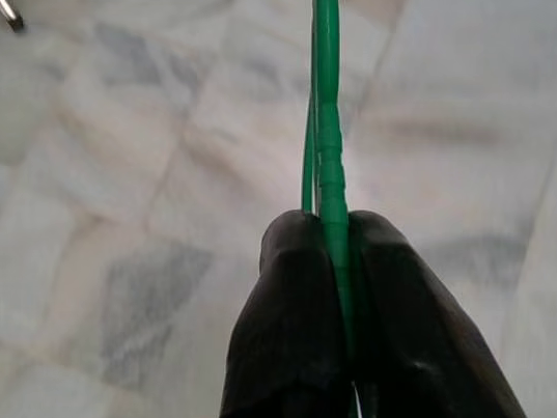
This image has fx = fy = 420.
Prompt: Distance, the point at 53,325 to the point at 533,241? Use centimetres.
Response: Somewhere around 78.1 cm.

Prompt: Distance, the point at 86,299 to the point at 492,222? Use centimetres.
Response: Somewhere around 67.1 cm.

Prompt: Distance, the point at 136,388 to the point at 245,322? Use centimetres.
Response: Somewhere around 66.7 cm.

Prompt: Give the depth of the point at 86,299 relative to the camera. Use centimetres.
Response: Depth: 67.8 cm.

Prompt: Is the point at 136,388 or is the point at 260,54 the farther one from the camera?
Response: The point at 260,54.

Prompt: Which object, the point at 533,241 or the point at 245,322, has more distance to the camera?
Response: My answer is the point at 533,241.

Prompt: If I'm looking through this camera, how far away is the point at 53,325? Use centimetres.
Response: The depth is 67.1 cm.

